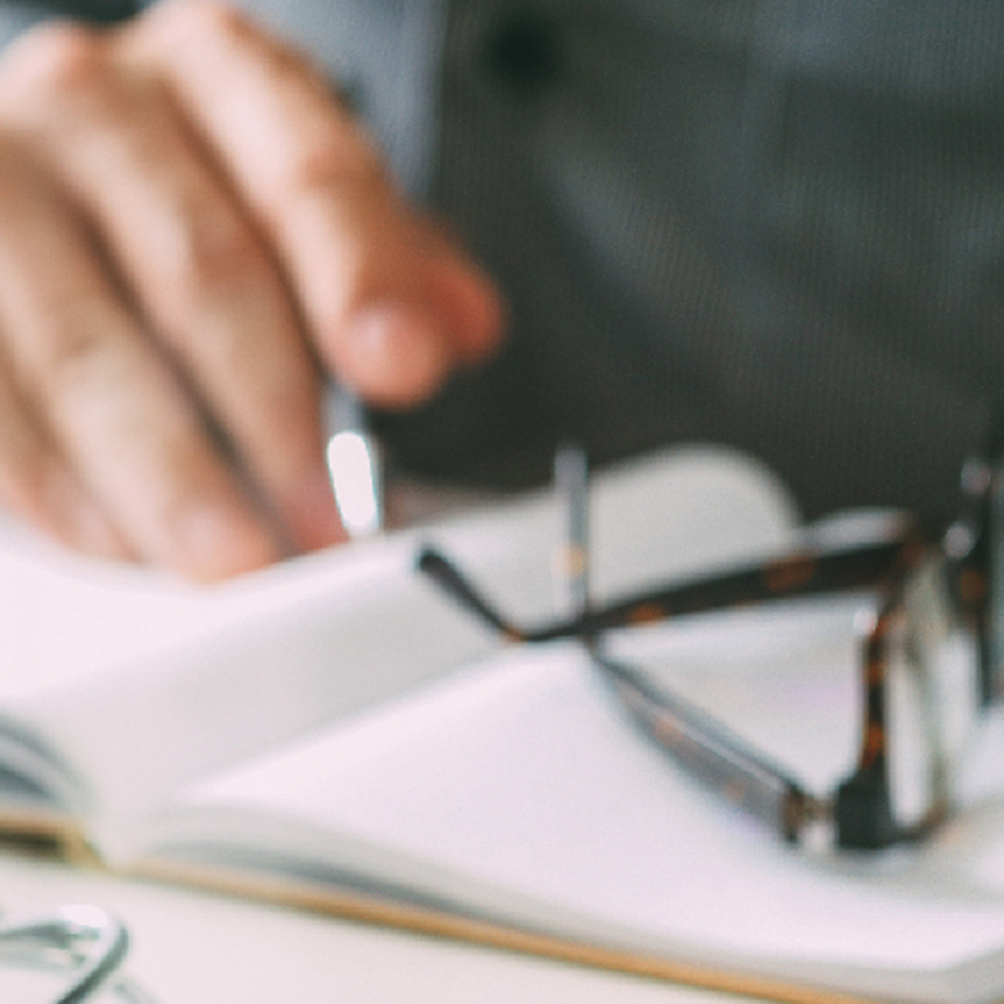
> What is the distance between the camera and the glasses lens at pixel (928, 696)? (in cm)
Estimated at 60.1 centimeters.
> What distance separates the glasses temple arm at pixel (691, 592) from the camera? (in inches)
Maybe 25.5 inches.
